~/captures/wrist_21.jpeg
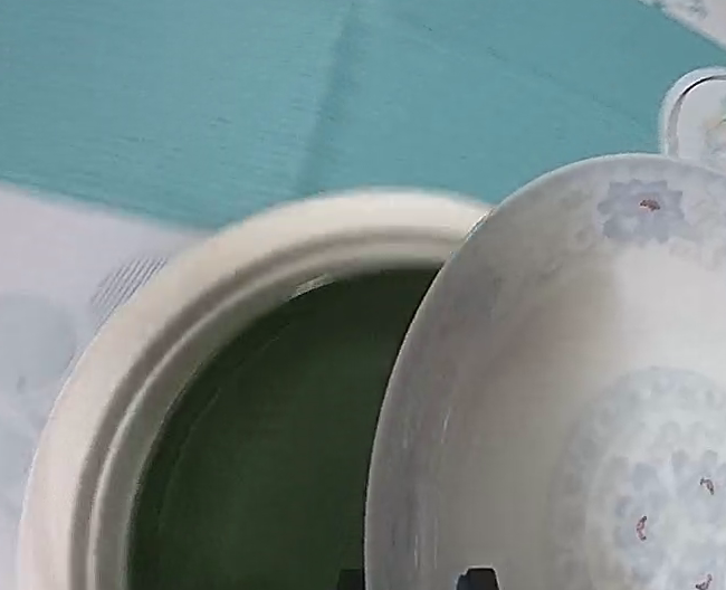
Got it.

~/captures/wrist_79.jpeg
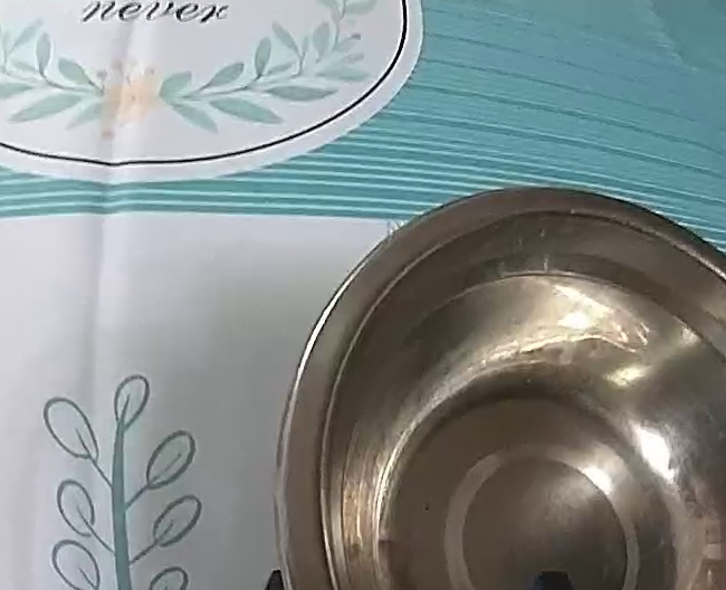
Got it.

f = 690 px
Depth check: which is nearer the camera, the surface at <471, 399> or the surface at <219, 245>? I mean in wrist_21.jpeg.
It looks like the surface at <471, 399> is nearer.

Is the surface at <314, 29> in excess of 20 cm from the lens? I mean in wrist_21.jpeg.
yes

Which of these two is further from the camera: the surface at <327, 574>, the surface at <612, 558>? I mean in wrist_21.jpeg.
The surface at <327, 574> is the more distant one.

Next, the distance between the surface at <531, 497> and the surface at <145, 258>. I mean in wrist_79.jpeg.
~11.6 cm

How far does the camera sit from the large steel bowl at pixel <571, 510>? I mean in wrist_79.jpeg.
Maybe 15.5 cm.

